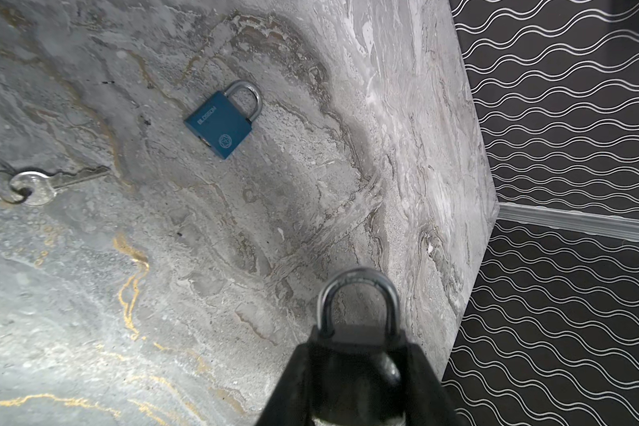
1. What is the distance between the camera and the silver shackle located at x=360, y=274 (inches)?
Somewhere near 3.3 inches.
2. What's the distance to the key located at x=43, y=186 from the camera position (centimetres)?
The depth is 15.7 centimetres.
